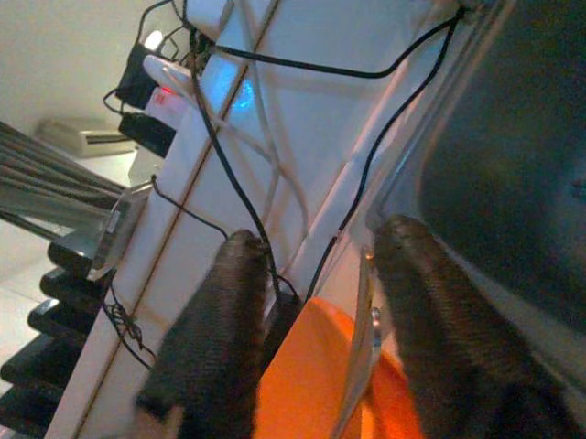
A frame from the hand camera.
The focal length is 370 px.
1. How much distance separates the camera from the spot at pixel (152, 67)? Use a full sentence.
From where the picture was taken, the spot at pixel (152, 67) is about 0.449 m away.
2. If I drew a straight line from the spot at pixel (450, 295) to the spot at pixel (158, 92), how long would it be? Use a full sentence.
The Euclidean distance from the spot at pixel (450, 295) to the spot at pixel (158, 92) measures 0.496 m.
3. Estimate the distance from the camera to the spot at pixel (168, 273). Use a full sentence.
The spot at pixel (168, 273) lies at roughly 0.494 m from the camera.
4. If you measured from the camera, would the spot at pixel (450, 295) or the spot at pixel (465, 37) be closer? Use a full sentence.
Comparing how far the spot at pixel (450, 295) and the spot at pixel (465, 37) are from the camera, the nearer is the spot at pixel (450, 295).
